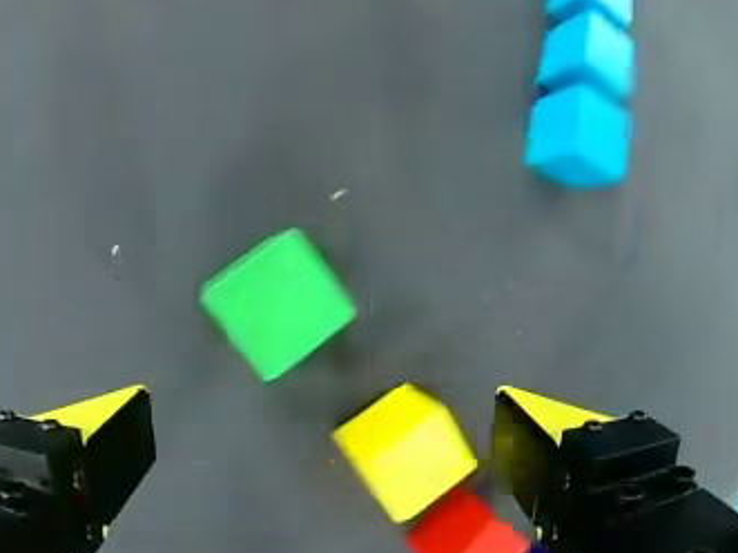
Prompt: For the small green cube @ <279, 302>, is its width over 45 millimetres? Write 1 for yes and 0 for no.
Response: 0

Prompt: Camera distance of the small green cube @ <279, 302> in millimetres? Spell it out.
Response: One hundred twenty-two millimetres

